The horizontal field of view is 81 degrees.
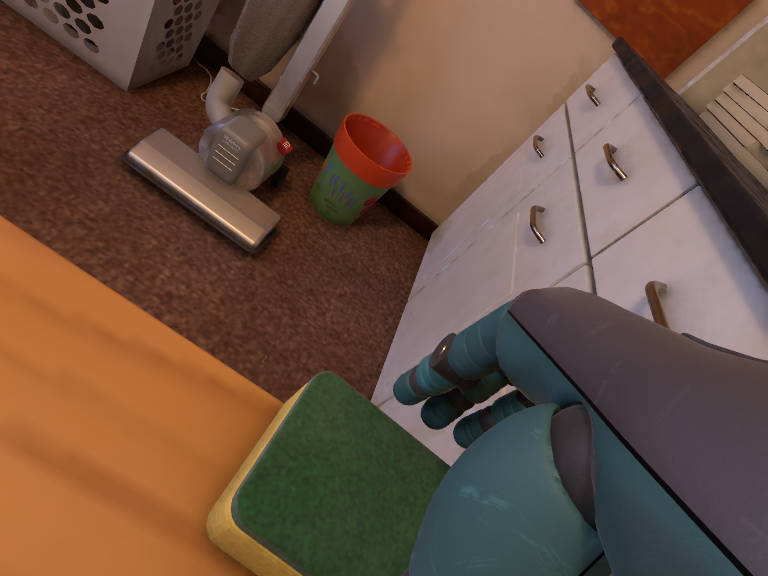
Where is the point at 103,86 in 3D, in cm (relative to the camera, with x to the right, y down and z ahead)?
(-74.5, -53.5, 120.2)

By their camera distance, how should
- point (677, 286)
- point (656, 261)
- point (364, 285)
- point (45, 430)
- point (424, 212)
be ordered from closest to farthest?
point (45, 430), point (677, 286), point (656, 261), point (364, 285), point (424, 212)

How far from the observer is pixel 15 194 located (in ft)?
2.963

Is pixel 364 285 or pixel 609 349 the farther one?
pixel 364 285

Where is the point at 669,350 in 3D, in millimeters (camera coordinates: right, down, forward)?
(47, 10, 74)

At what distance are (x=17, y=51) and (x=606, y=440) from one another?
1514mm

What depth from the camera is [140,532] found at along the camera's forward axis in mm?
143

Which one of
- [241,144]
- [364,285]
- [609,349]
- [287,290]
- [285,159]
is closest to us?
[609,349]

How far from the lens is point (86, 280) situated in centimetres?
17.8

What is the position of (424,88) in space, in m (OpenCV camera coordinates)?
(0.126, -0.619, 1.406)

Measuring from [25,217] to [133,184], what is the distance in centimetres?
24.5

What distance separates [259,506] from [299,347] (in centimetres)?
97.6

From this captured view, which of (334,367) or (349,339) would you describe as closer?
(334,367)

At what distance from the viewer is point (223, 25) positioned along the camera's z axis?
1.455 meters

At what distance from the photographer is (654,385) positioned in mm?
67

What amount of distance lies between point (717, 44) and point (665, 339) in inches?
58.27

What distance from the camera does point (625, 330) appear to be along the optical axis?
86mm

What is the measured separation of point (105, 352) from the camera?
0.167 m

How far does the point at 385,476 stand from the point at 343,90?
149.6cm

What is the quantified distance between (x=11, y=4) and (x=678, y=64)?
68.42 inches

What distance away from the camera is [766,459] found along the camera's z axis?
0.050m

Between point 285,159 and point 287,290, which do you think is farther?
point 285,159

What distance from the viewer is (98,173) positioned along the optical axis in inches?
41.04
